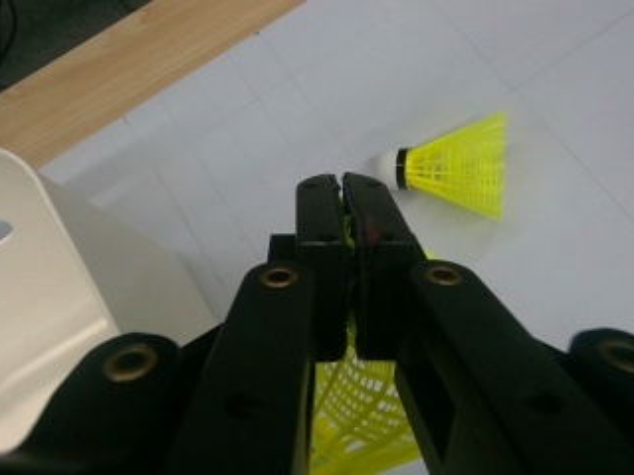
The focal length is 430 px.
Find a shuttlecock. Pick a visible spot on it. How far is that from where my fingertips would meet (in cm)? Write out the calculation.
Where the fingertips would meet: pixel (334, 219), depth ≈ 10.8 cm
Shuttlecock: pixel (452, 167), depth ≈ 24.7 cm
Ahead = object depth - fingertip depth = 24.7 - 10.8 = 13.9 cm
Right of the fingertips ≈ 7.4 cm
Down from the fingertips ≈ -3.6 cm
Total distance = sqrt(ahead^2 + right^2 + down^2) = sqrt(13.9^2 + 7.4^2 + (-3.6)^2) = 16.2 cm
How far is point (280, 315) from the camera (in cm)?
6.9
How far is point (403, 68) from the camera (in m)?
0.311
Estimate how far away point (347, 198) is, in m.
0.112
